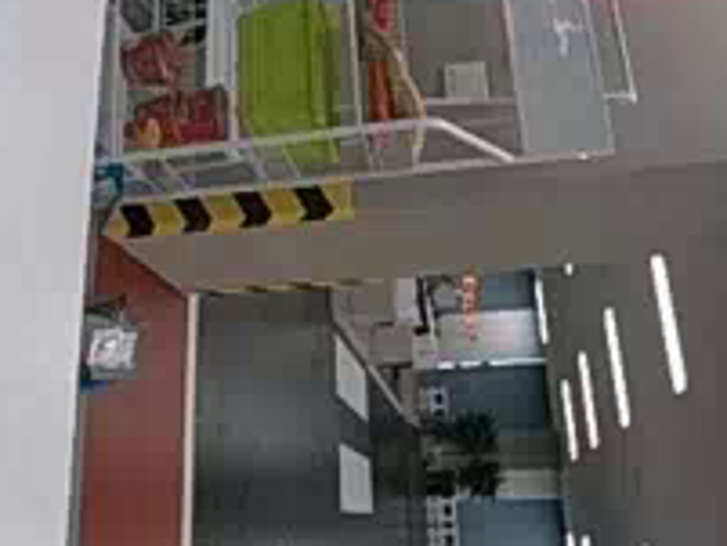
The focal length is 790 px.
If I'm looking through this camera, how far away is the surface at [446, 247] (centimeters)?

Maybe 275.0 centimeters.

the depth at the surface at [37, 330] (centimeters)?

Maybe 52.3 centimeters.

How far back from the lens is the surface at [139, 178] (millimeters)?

Approximately 1937 millimeters.

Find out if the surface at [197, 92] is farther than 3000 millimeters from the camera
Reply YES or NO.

NO

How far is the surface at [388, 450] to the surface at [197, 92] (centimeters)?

Straight line: 902.2 centimeters.

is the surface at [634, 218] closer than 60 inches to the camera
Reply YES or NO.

NO

